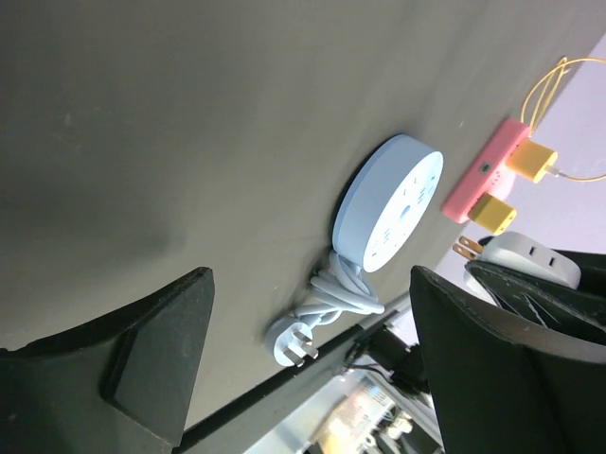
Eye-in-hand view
**Question:** If the white plug at [514, 251] were picked up and set down right beside the yellow plug at [490, 213], would it have moved mostly away from the camera or toward the camera?
**Answer:** away from the camera

**Question:** After mirroring the image top-to-bottom, is the yellow plug at [490, 213] on the right or left side?
**Answer:** right

**Question:** Does `assert z(the yellow plug at [490, 213]) >= z(the white plug at [514, 251])` pass, with z the distance along the camera's optical axis?
**Answer:** yes

